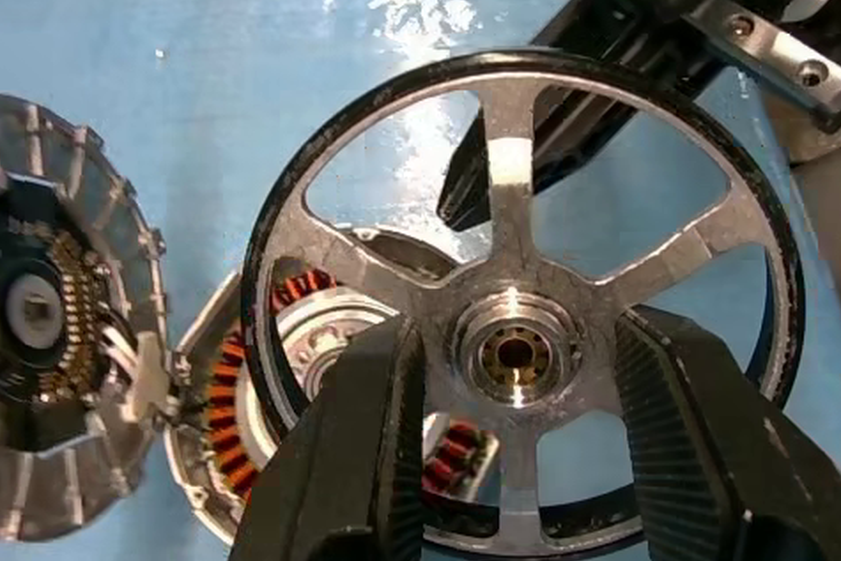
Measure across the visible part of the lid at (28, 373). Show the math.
Actual span ~ 8.2 cm
Opposite edges: (28, 103), (28, 540)
Span in pixels = 540 - 103 = 437 px
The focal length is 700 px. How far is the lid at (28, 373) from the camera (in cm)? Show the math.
Distance = focal length * actual span / span in pixels = 700 * 8.2 / 437 = 13.1 cm
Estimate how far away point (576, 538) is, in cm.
11.5
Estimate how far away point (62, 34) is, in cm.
31.3
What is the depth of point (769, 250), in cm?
10.4
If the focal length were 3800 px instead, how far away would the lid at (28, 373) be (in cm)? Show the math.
Distance = focal length * actual span / span in pixels = 3800 * 8.2 / 437 = 71.3 cm
